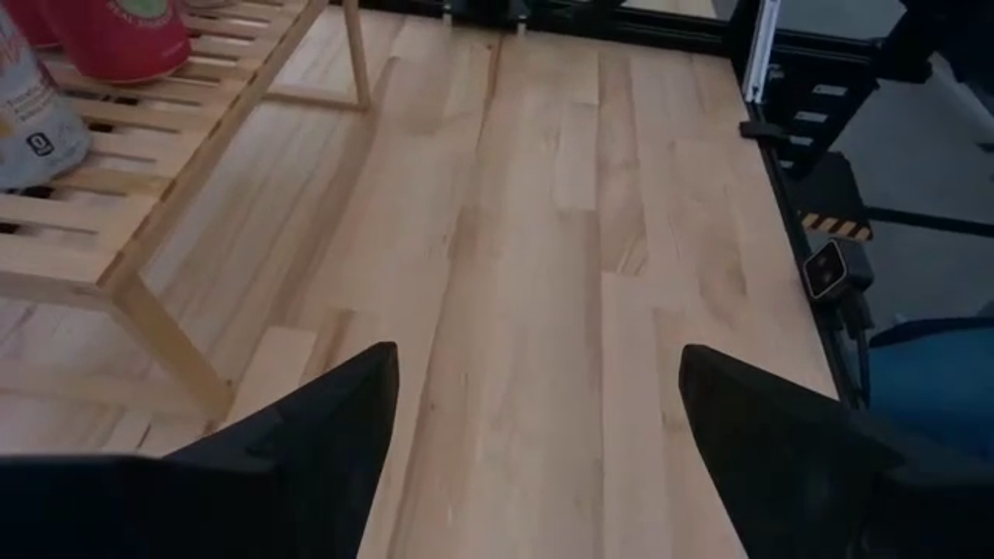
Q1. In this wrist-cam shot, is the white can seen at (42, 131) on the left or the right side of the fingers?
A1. Left!

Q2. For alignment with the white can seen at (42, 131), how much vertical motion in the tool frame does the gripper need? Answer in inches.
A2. It's 1.7 inches up.

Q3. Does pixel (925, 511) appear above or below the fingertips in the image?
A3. Pixel (925, 511) appears below the fingertips in the image.

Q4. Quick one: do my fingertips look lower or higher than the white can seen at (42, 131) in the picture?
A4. In the picture, the fingertips appear lower than the white can seen at (42, 131).

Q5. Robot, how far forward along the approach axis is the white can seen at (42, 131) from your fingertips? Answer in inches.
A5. I'd say 6.0 inches.

